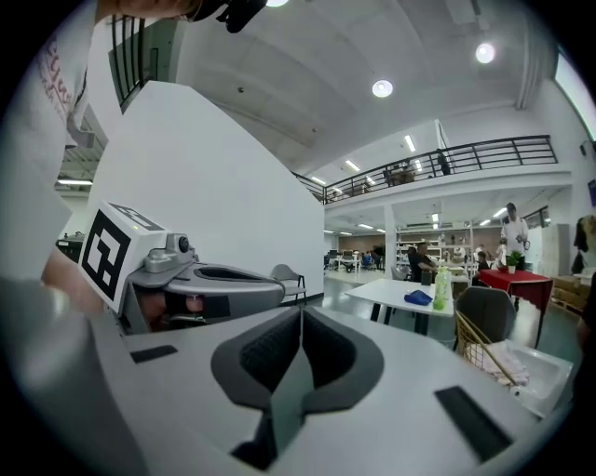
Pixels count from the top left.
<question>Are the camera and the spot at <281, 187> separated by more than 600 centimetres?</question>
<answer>no</answer>
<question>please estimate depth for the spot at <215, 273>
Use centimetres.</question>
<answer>approx. 14.1 centimetres</answer>
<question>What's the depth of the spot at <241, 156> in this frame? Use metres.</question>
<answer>approx. 1.900 metres</answer>
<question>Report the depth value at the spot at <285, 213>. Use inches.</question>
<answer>approx. 94.9 inches</answer>
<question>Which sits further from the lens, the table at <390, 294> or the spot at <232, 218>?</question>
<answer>the spot at <232, 218></answer>
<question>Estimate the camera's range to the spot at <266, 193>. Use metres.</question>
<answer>approx. 2.181 metres</answer>
